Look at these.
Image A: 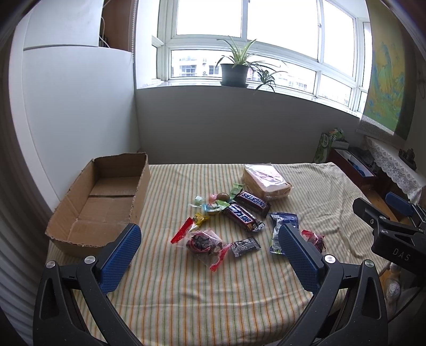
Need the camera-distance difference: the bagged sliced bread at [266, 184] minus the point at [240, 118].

Approximately -18.2 in.

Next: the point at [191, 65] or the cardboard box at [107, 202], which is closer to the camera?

Pretty sure it's the cardboard box at [107, 202].

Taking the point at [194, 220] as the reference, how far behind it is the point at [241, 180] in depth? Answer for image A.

Roughly 4.6 in farther from the camera.

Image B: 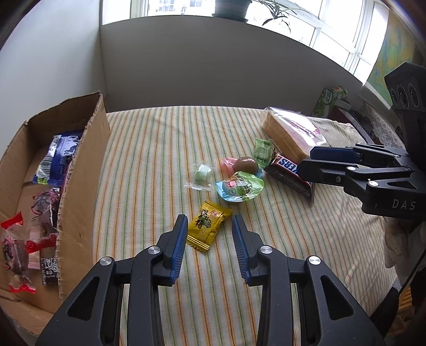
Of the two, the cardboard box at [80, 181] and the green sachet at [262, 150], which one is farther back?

The green sachet is further.

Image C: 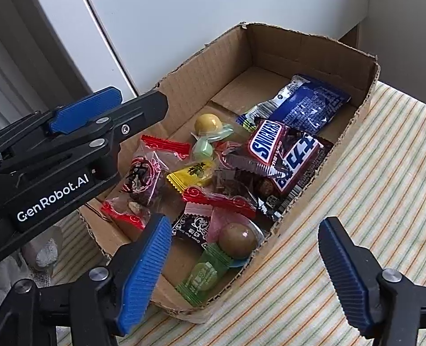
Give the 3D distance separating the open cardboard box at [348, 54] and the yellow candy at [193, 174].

The distance is about 7.1 in.

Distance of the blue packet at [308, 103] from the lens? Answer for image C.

The depth is 9.5 in.

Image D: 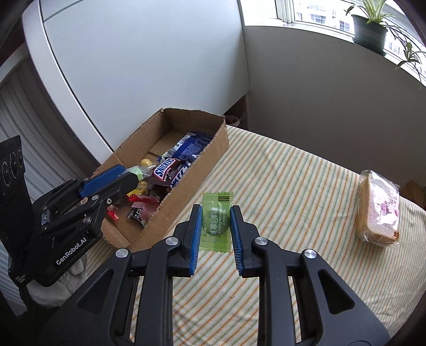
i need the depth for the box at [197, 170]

I'd estimate 9.2 in.

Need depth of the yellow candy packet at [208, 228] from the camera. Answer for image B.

Estimated at 5.3 in.

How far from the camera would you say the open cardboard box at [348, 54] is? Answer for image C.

8.6 in, roughly.

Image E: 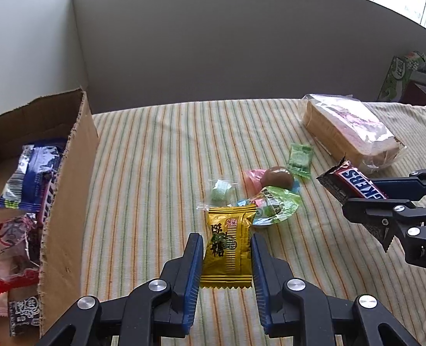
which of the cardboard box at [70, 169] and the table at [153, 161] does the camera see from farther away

I think the table.

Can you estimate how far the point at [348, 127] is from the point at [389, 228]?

Approximately 5.1 in.

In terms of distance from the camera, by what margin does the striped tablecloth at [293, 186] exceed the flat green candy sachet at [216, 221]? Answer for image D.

4.6 in, approximately.

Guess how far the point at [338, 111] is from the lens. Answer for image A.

The camera is 30.0 in from the point at [338, 111].

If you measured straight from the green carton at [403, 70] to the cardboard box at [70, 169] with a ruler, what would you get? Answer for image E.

Estimated: 40.6 in.

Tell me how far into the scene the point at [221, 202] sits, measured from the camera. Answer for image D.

Its depth is about 4.9 in.

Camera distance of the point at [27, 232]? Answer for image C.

The depth is 3.4 in.

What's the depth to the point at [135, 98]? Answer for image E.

It's about 27.7 in away.

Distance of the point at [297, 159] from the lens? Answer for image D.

I'd estimate 10.3 in.

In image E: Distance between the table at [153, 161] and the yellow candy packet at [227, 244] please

5.3 in

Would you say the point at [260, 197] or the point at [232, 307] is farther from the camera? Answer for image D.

The more distant is the point at [260, 197].

